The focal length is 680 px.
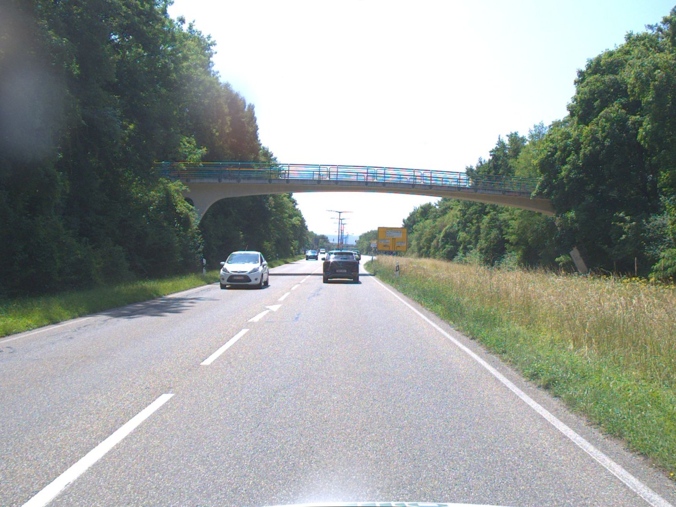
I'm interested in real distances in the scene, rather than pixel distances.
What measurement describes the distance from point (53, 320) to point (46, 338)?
2.42 metres

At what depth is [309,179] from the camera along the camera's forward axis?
45.8m

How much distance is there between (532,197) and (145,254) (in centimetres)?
2823

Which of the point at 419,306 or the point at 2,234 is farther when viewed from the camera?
the point at 2,234

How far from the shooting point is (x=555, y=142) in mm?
43754

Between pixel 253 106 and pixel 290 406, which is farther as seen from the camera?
pixel 253 106

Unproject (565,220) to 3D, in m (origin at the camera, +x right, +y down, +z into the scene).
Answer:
(13.95, -1.95, 41.46)

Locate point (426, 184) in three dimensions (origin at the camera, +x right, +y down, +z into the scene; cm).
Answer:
(610, -455, 4692)

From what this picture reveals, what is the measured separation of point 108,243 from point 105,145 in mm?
4219

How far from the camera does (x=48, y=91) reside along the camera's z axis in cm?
2132

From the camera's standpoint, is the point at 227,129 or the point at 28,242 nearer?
the point at 28,242

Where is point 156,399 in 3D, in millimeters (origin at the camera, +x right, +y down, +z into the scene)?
(-1878, 1446, 7136)

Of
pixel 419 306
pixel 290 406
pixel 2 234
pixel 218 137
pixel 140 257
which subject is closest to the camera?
pixel 290 406

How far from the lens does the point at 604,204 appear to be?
39403 millimetres

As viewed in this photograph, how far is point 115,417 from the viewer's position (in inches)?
252

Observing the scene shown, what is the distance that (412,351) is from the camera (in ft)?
34.6

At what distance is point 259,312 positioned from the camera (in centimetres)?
1702

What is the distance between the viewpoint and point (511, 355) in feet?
32.0

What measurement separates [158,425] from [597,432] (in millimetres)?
3856

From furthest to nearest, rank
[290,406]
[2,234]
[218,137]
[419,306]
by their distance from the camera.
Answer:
1. [218,137]
2. [2,234]
3. [419,306]
4. [290,406]

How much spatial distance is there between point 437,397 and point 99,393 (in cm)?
361

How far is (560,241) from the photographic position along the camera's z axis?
152ft

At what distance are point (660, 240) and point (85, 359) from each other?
1271 inches
